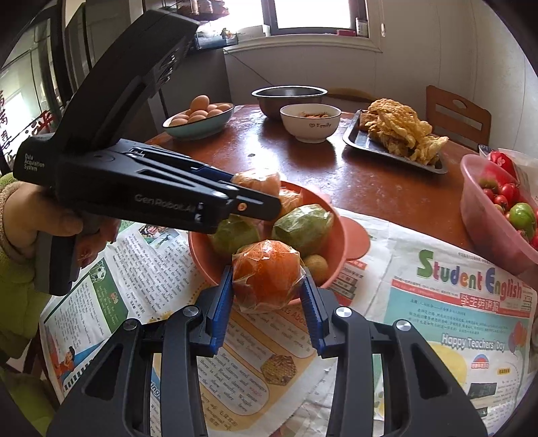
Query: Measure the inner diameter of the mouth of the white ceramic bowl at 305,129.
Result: 11.1 centimetres
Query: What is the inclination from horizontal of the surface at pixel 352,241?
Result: 5 deg
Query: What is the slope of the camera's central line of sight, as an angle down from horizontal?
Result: 44 deg
